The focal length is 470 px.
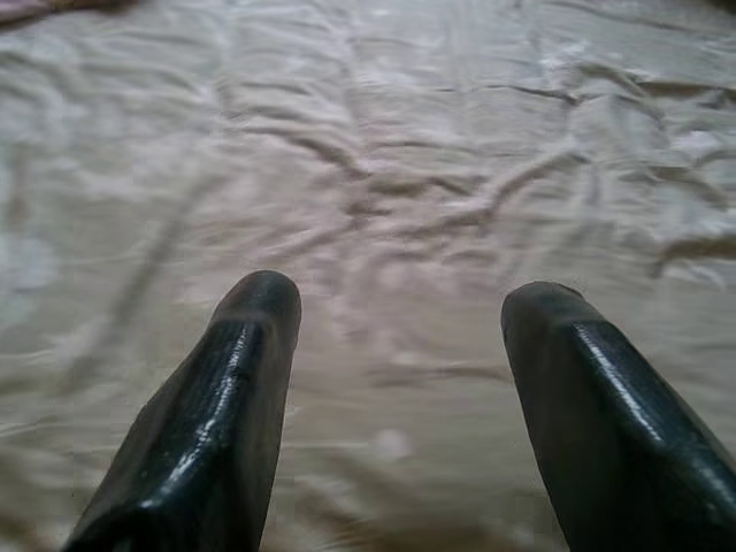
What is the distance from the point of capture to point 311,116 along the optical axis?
496mm

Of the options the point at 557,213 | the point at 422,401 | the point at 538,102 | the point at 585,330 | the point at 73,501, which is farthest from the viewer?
the point at 538,102

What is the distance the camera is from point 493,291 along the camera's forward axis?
39.7cm

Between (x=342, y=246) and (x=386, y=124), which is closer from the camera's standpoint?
(x=342, y=246)

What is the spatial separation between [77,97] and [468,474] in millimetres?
485

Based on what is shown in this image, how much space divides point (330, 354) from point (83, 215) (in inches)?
9.00

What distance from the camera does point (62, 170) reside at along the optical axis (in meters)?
0.39

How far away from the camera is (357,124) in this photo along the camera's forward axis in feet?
1.65

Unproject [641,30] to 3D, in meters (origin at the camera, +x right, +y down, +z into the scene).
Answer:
(0.457, -0.412, 0.771)

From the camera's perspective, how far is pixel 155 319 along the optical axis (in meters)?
0.33

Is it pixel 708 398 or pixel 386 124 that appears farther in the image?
pixel 386 124

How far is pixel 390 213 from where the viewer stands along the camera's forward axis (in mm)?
431

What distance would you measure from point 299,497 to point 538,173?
15.73 inches

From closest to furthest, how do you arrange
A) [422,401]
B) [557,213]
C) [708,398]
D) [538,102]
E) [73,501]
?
[73,501] < [422,401] < [708,398] < [557,213] < [538,102]

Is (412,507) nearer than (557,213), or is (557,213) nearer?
(412,507)

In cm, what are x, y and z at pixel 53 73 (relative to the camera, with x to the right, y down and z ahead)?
(-31.5, -20.3, 46.2)

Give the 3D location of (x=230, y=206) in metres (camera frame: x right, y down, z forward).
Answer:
(-0.121, -0.060, 0.404)

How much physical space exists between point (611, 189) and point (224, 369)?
0.54 meters

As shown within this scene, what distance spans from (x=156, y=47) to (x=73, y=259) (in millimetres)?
300

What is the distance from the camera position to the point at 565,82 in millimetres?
625

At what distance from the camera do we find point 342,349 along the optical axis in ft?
1.12

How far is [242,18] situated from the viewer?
23.13 inches

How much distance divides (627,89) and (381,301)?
0.52m
